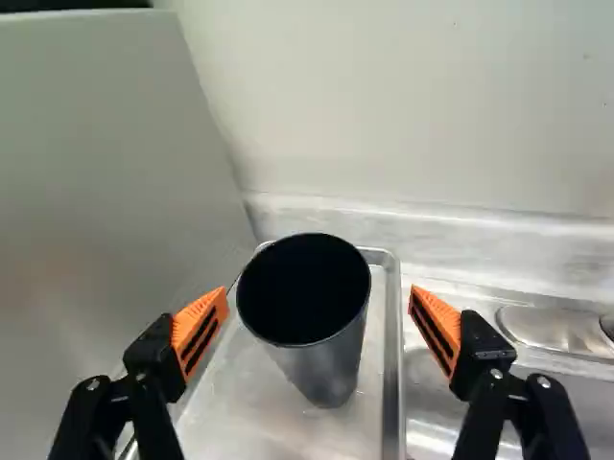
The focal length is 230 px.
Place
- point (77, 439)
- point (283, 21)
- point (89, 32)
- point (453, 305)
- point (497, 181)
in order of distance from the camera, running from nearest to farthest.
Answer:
point (77, 439) < point (89, 32) < point (283, 21) < point (497, 181) < point (453, 305)

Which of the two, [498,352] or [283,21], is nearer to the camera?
[498,352]

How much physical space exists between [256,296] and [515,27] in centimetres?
32.0

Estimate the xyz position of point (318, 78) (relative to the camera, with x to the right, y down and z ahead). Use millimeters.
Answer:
(3, -186, 264)

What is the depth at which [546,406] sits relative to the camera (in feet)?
0.288

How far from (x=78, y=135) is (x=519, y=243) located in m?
0.455

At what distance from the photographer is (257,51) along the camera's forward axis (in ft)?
0.866

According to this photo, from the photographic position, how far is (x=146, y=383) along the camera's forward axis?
0.323 feet

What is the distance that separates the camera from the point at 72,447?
0.251ft

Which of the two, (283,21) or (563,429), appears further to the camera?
(283,21)

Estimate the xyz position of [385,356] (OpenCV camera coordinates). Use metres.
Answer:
(0.078, 0.134, 0.259)

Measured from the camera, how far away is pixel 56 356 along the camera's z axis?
0.494 feet

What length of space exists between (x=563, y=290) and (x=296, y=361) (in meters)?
0.392

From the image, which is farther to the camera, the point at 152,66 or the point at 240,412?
the point at 240,412

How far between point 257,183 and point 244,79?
14.8 centimetres

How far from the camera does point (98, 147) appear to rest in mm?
159

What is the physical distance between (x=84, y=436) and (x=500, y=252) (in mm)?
412

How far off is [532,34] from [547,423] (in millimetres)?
294

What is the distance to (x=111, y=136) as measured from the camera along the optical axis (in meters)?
0.165

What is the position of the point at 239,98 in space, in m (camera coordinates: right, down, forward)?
(-0.102, -0.188, 0.305)

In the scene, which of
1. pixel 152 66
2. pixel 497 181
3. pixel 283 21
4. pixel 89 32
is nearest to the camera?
pixel 89 32

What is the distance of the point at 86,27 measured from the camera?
13.9 cm

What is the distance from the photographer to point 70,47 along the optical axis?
13.4 cm
